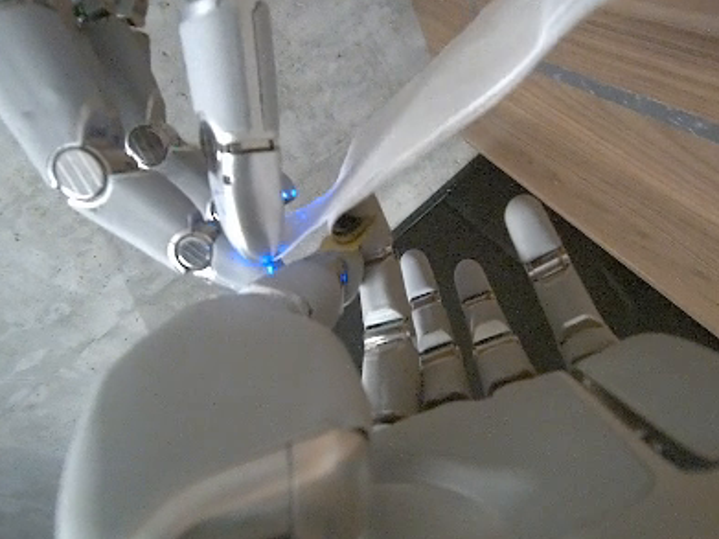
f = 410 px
the spot at (21,105) depth value (mm): 109
depth of the spot at (605,249) (mm): 587
Distance (the spot at (570,179), the spot at (100,153)) (mm): 592
the spot at (570,179) depth value (mm): 570
the spot at (427,183) rearward offset from the spot at (615,35) (mm): 550
distance from camera to the spot at (100,153) (mm): 115
3D dist the spot at (477,138) to the spot at (615,35) (mm): 460
